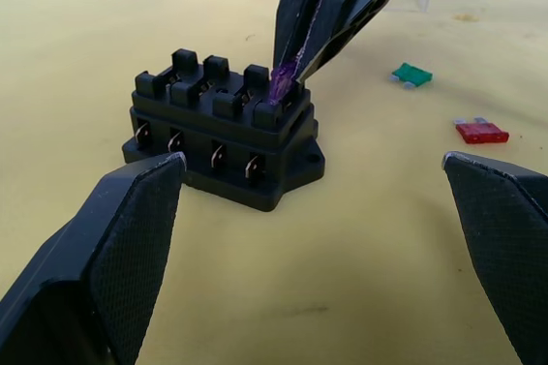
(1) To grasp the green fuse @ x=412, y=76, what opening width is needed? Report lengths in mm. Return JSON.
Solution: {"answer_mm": 18}
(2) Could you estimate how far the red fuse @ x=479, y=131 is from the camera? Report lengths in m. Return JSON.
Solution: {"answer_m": 0.169}
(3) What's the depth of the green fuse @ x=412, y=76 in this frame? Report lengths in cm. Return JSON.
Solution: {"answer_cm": 21.2}
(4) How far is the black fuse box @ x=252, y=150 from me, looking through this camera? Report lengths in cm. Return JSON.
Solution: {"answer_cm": 13.2}
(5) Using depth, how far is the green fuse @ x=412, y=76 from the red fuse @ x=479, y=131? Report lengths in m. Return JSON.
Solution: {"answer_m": 0.055}
